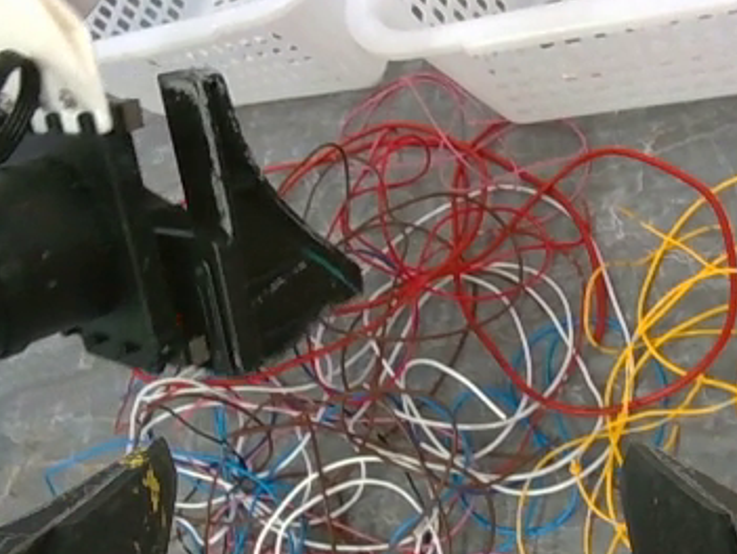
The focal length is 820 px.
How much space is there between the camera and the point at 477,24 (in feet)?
1.06

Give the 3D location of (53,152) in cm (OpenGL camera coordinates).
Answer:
(-9.8, 3.9, -26.6)

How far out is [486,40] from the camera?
1.039 ft

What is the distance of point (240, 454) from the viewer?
42.0 centimetres

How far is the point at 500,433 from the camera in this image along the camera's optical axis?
35.4cm

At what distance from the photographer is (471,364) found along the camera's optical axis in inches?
14.95

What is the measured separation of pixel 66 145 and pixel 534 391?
0.677 feet

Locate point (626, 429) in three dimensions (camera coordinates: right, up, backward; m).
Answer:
(0.105, -0.062, -0.326)

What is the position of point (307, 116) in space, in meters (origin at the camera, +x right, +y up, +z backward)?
(-0.037, 0.098, -0.521)

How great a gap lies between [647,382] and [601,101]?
0.438ft

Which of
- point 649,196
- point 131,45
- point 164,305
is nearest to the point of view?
point 164,305

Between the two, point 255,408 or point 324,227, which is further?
point 324,227

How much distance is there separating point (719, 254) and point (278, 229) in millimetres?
187

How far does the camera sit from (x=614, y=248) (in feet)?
1.22

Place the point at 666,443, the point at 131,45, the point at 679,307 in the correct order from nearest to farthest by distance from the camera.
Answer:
the point at 666,443 < the point at 679,307 < the point at 131,45

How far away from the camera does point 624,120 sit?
401 mm

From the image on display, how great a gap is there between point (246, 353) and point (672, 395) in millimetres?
172

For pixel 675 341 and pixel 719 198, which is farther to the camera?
pixel 719 198

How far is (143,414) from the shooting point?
0.47m

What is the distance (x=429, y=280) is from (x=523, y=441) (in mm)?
88

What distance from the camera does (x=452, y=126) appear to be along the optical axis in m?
0.46

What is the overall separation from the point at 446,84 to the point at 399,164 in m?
0.05

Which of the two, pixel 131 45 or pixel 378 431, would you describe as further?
pixel 131 45
